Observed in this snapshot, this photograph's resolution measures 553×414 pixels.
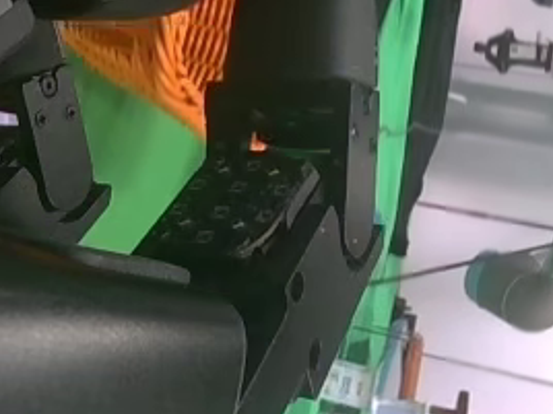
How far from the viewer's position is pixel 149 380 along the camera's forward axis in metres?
0.091

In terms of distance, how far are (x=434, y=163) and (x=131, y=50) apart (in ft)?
5.867

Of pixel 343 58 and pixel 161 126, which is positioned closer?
pixel 343 58

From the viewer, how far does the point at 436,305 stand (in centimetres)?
207.7

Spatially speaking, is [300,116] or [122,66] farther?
[122,66]

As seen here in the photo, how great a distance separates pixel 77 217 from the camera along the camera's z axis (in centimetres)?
18.8

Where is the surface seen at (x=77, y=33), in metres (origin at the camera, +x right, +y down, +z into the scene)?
(-0.090, -0.078, 0.354)

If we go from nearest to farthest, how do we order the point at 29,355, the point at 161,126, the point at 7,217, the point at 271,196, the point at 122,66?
the point at 29,355
the point at 271,196
the point at 7,217
the point at 122,66
the point at 161,126

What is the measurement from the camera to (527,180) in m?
2.005

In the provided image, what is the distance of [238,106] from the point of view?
0.514 ft

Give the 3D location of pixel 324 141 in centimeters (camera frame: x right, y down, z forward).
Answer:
(0.9, -1.3, 15.2)

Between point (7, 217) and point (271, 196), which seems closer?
point (271, 196)

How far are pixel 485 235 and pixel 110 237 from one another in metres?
1.664

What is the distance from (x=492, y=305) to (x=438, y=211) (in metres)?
0.510

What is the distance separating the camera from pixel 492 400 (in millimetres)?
2040

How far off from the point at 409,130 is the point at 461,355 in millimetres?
1015

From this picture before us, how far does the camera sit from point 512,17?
6.692 feet

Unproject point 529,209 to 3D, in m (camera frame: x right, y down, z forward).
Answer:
(0.623, 0.001, 2.005)

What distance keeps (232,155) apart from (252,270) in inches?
1.15

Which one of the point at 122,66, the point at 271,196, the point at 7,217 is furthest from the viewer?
the point at 122,66

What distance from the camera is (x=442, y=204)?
205.0 centimetres

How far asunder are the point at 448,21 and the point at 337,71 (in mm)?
1305

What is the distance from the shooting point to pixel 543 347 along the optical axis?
6.640ft
